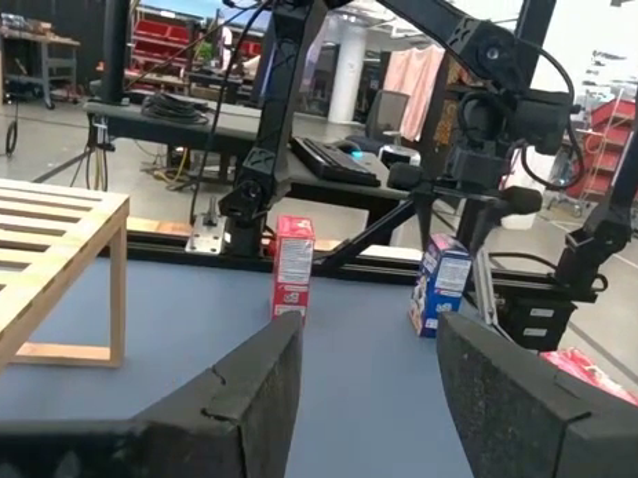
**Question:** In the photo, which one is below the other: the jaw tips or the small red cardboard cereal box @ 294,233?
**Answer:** the jaw tips

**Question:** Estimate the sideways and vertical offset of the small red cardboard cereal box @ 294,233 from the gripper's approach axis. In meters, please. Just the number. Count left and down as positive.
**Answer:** (0.053, 0.099)

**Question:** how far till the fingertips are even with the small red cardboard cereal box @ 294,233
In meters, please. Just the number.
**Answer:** 0.392

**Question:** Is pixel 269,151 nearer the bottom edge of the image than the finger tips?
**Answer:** no

